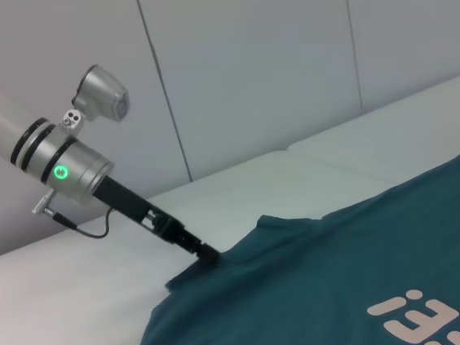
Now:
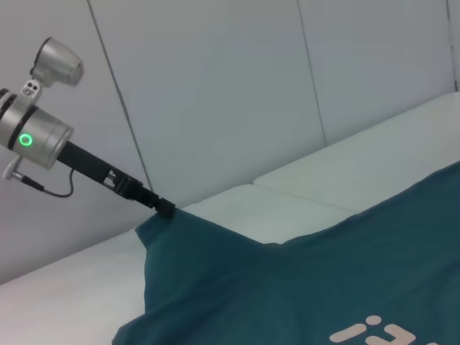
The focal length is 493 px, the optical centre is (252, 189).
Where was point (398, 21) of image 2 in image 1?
out of view
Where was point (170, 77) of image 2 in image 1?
[206, 39]
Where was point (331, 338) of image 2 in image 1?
[369, 310]
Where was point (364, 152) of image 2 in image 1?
[405, 121]
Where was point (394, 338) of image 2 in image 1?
[436, 313]
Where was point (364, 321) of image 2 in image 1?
[404, 295]
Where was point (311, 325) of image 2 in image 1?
[348, 296]
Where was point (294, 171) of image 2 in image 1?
[329, 140]
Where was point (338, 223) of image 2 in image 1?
[376, 194]
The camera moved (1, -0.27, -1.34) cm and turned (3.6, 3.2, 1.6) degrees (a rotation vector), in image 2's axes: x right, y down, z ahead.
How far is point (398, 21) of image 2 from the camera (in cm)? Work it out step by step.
Same point in image 1: out of view, so can't triangulate
Depth by eye ≈ 110.0 cm
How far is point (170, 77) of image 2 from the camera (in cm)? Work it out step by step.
Same point in image 1: (206, 39)
Lens distortion: small
Without the rotation = (206, 39) rotated by (-3.6, -3.2, -1.6) degrees = (175, 73)
Parallax in x = 175 - 170 = 5 px, too small to triangulate
Depth by eye ≈ 88.6 cm
